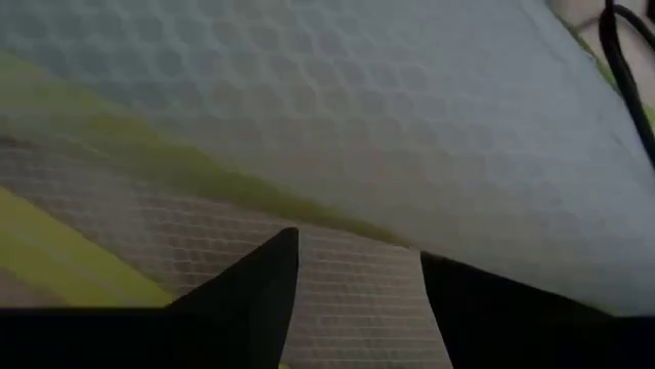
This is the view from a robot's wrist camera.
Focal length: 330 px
Figure out whether the spot at (197, 273) or the spot at (268, 343) is nearer the camera. Answer in a sentence.
Between the spot at (197, 273) and the spot at (268, 343), the nearer to the camera turns out to be the spot at (268, 343).
From where this photo was taken, how far away is the spot at (365, 338)? Answer in a sentence.
The spot at (365, 338) lies at roughly 4.9 inches from the camera.
Out of the spot at (583, 45) and the spot at (346, 282), which one is the farther away? Answer in a sentence.
For the spot at (583, 45) versus the spot at (346, 282), the deeper object is the spot at (583, 45).
Give an estimate of the distance between the spot at (583, 45) and the spot at (365, 338). Answer in a sentence.
The spot at (583, 45) and the spot at (365, 338) sit about 8.6 inches from each other.
The spot at (197, 273) from the spot at (186, 284), distance? Answer in a sentence.
The vector from the spot at (197, 273) to the spot at (186, 284) has a length of 0.2 inches.
Could you estimate how far the spot at (31, 169) is from the camera? Answer in a sentence.
From the viewpoint of this photo, the spot at (31, 169) is 3.8 inches away.
